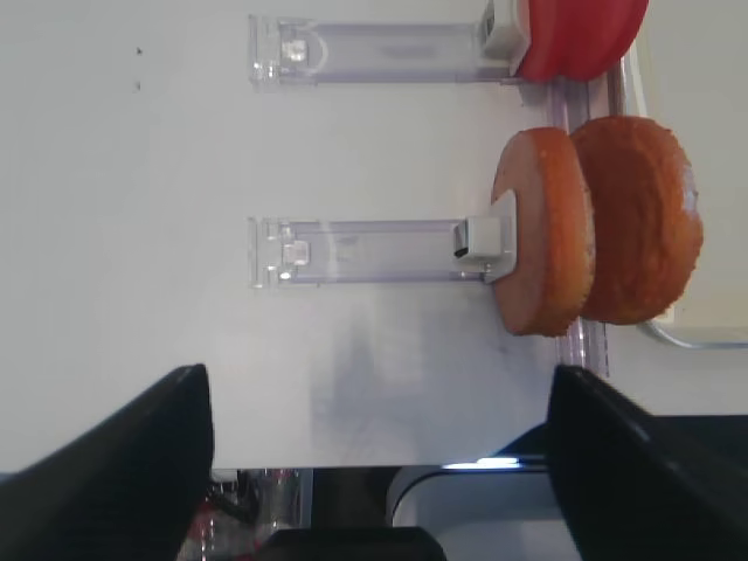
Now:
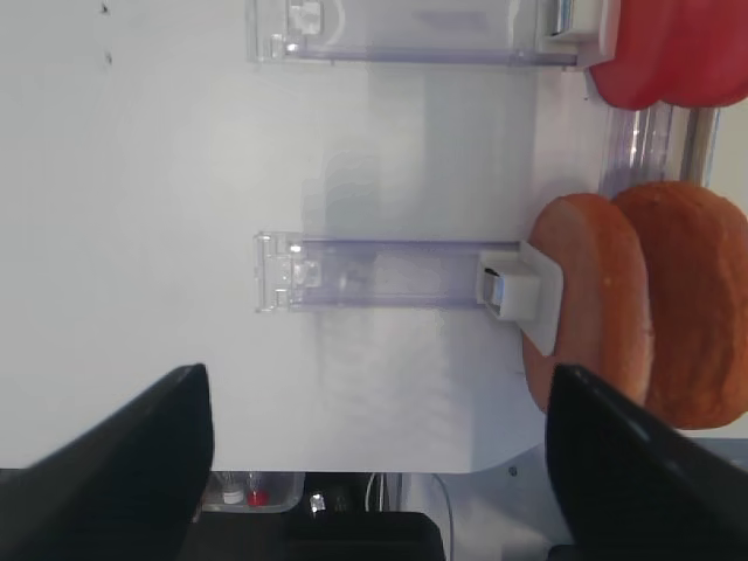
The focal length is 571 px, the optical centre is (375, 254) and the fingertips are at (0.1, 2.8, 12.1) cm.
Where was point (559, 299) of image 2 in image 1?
[514, 219]
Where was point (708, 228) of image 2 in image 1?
[634, 138]
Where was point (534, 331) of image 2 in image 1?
[500, 264]
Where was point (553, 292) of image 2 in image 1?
[509, 218]
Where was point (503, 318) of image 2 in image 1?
[470, 255]
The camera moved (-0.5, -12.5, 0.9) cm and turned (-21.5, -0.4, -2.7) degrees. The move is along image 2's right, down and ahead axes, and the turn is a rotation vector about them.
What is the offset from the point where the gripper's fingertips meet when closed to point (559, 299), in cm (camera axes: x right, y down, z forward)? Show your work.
Match in image 1: (514, 219)
Lens distortion: small
Corrected for the turn = (514, 219) rotated by (21.5, 0.4, 2.7) degrees = (539, -5)
Shift in y = -5 - 299 = -304 px
Pixels from centre = -5 - 254 = -259 px
Depth = (focal length * move down - pixels from centre * move ahead) / shift = (571 * (-12.5) - (-259) * 0.9) / (-304) = (-7137.5 - (-233.1)) / (-304) = -6904.4 / (-304) = 22.7 cm
Right of the camera = (x - centre x) * depth / focal length = (559 - 375) * 22.7 / 571 = 7.3 cm
Down from the camera = (y - centre y) * depth / focal length = (299 - 254) * 22.7 / 571 = 1.8 cm
From the fingertips = (right, down, depth) - fingertips = (7.3, 1.8, 22.7) - (0.1, 2.8, 12.1) = (7.2, -1.0, 10.6) cm
Would closing now pinch that exact spot? no
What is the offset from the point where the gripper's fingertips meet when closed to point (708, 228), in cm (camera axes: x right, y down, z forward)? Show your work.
Match in image 1: (634, 138)
Lens distortion: small
Corrected for the turn = (634, 138) rotated by (21.5, 0.4, 2.7) degrees = (693, -102)
Shift in y = -102 - 228 = -330 px
Pixels from centre = -102 - 254 = -356 px
Depth = (focal length * move down - pixels from centre * move ahead) / shift = (571 * (-12.5) - (-356) * 0.9) / (-330) = (-7137.5 - (-320.4)) / (-330) = -6817.1 / (-330) = 20.7 cm
Right of the camera = (x - centre x) * depth / focal length = (708 - 375) * 20.7 / 571 = 12.1 cm
Down from the camera = (y - centre y) * depth / focal length = (228 - 254) * 20.7 / 571 = -0.9 cm
From the fingertips = (right, down, depth) - fingertips = (12.1, -0.9, 20.7) - (0.1, 2.8, 12.1) = (12.0, -3.7, 8.6) cm
Would closing now pinch that exact spot? no
